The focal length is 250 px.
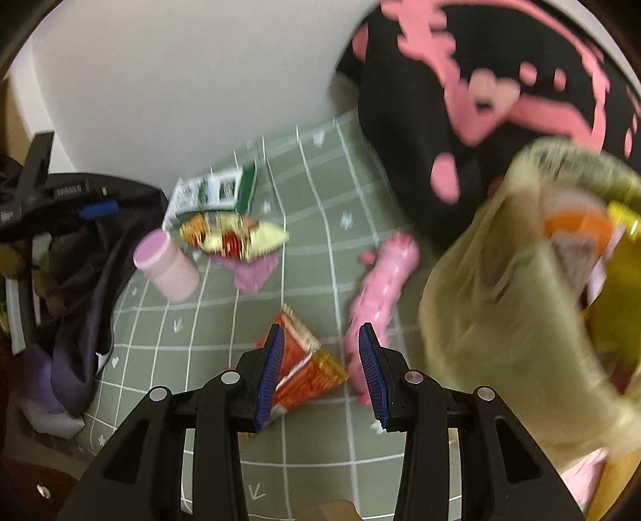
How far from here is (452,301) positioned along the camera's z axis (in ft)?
0.501

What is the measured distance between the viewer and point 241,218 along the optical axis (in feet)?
0.774

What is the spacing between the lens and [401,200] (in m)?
0.200

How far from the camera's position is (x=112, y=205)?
0.232m

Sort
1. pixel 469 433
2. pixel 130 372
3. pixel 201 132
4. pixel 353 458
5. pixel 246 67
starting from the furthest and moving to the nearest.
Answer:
pixel 201 132 > pixel 246 67 > pixel 130 372 > pixel 353 458 > pixel 469 433

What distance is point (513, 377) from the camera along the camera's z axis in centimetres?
8.2

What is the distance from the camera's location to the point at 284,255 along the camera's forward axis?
0.251 m

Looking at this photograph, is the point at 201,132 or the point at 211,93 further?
the point at 201,132

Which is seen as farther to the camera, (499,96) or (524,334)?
(499,96)

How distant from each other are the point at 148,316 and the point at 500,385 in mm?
322

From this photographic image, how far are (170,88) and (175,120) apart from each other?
5.2 cm

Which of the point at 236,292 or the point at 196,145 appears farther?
the point at 196,145

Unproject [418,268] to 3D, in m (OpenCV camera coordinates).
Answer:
(0.092, 0.000, 0.217)

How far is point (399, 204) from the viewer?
205 mm

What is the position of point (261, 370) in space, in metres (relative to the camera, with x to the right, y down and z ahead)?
(-0.021, 0.036, 0.081)

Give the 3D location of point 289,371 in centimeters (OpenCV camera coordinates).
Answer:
(-2.0, 6.8, 15.4)

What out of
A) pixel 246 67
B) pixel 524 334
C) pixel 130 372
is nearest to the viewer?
pixel 524 334

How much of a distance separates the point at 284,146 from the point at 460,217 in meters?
0.209

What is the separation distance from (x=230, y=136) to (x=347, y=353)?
312mm

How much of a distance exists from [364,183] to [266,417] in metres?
0.219

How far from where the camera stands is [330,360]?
0.161 metres

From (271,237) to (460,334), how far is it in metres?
0.175

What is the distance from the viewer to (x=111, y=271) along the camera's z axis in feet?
0.859
